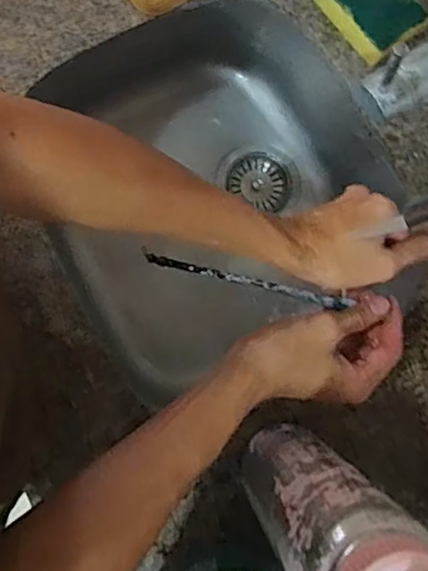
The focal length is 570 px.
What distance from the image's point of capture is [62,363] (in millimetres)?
521

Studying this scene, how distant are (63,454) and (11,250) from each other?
0.587 ft

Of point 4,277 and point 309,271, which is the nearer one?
point 309,271

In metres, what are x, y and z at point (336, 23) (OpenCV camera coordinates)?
(0.125, -0.267, 0.544)

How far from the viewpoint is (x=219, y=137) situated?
754mm

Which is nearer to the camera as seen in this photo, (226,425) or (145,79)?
(226,425)

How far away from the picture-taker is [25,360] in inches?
20.36

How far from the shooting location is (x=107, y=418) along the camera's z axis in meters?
0.520

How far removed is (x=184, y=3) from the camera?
53.4 centimetres

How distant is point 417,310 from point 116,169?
336 millimetres

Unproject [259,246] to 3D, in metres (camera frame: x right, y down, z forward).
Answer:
(0.032, -0.033, 0.423)

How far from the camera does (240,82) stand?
0.733m

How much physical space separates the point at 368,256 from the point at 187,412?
0.577ft

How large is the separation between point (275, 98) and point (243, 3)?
0.199 m

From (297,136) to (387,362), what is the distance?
39.9 centimetres

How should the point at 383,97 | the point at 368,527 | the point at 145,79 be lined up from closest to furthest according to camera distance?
the point at 368,527
the point at 383,97
the point at 145,79

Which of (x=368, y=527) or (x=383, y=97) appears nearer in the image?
(x=368, y=527)

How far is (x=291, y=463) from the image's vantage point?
0.445 meters

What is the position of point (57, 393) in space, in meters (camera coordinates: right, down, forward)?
(-0.137, 0.087, 0.518)

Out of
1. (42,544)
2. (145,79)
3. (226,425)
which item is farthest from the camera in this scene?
(145,79)

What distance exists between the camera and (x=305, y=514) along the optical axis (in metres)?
0.373

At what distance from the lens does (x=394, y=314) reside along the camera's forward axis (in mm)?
480

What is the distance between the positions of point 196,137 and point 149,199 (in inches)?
16.21
